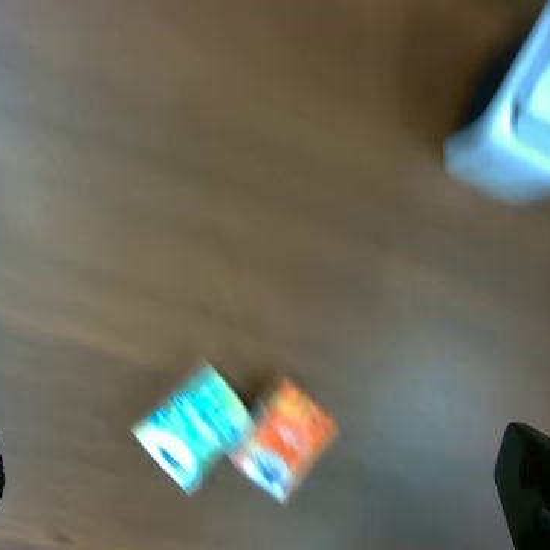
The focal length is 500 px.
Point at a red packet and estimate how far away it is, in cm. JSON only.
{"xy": [291, 437], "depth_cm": 37.3}
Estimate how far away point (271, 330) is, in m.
0.40
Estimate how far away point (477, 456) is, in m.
0.45
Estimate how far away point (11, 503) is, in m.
0.35
